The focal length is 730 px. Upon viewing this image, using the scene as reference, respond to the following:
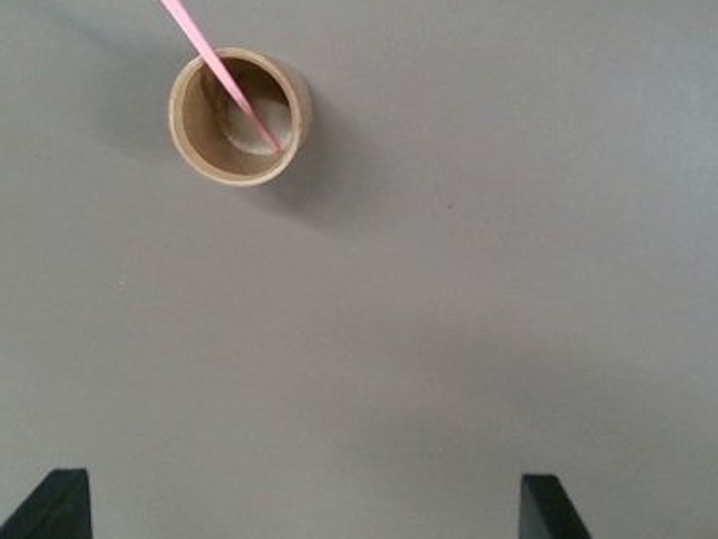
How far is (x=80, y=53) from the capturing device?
0.54 metres

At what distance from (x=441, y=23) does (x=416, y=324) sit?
0.24 m

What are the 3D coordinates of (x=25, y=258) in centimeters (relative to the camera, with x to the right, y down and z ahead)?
(-26.7, -1.0, 58.5)

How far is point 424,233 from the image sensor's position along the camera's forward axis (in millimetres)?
582

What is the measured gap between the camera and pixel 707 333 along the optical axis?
60.6 cm

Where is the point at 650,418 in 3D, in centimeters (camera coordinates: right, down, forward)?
(24.7, 12.6, 62.6)

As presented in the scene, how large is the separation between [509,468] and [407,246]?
21.5 centimetres

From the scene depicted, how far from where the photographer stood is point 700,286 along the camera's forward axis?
596 millimetres

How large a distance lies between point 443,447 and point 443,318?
0.12 m

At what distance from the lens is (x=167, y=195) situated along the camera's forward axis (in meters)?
0.57

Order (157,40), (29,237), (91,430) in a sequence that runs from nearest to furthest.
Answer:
1. (157,40)
2. (29,237)
3. (91,430)

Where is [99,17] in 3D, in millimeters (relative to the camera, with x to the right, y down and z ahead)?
(-195, -189, 537)

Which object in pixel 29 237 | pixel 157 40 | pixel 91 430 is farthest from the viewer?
pixel 91 430

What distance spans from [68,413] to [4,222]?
16.8cm

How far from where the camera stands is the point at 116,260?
58.6cm

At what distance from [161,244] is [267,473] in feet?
0.71

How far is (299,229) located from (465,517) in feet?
0.96

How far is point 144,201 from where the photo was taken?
57.4 centimetres

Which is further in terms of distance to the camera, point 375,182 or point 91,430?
point 91,430

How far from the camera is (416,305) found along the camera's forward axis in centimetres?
59.8

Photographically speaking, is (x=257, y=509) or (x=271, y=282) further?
(x=257, y=509)

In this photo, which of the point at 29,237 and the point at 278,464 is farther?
the point at 278,464

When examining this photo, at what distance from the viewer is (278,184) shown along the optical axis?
571mm
